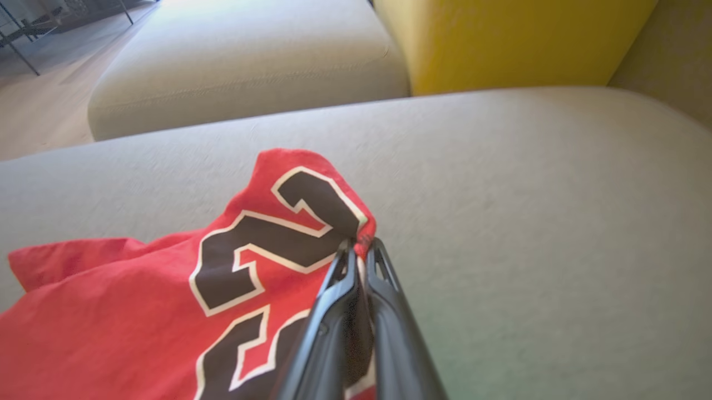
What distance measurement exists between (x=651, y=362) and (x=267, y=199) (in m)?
0.215

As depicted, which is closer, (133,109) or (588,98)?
(588,98)

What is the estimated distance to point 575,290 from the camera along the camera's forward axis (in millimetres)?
147

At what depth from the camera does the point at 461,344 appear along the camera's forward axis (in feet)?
0.439

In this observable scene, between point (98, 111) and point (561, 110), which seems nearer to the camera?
point (561, 110)

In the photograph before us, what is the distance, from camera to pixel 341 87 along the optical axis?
0.462m

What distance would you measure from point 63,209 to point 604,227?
15.60 inches

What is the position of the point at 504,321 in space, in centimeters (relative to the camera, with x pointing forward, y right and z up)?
(13.9, 7.6, -5.1)

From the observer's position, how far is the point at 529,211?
0.179m

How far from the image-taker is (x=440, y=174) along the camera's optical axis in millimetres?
203

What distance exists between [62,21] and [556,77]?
3161 millimetres

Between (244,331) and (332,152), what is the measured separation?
0.151 meters

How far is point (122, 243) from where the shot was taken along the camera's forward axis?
0.180 m

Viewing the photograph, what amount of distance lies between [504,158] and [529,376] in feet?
0.503

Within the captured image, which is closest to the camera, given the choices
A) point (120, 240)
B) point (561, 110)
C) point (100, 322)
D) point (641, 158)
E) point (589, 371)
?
point (589, 371)

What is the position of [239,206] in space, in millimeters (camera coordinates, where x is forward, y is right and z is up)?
(169, -73, 10)

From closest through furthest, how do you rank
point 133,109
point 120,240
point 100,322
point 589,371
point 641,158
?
point 589,371 < point 100,322 < point 120,240 < point 641,158 < point 133,109

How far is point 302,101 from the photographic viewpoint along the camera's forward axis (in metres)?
0.461

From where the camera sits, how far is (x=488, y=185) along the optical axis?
0.194 meters

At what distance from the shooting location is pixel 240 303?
0.480 feet

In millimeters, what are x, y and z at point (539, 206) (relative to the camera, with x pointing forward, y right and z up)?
(181, 122, 11)

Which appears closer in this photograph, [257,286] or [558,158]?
[257,286]

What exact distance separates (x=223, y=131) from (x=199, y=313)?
0.620 feet
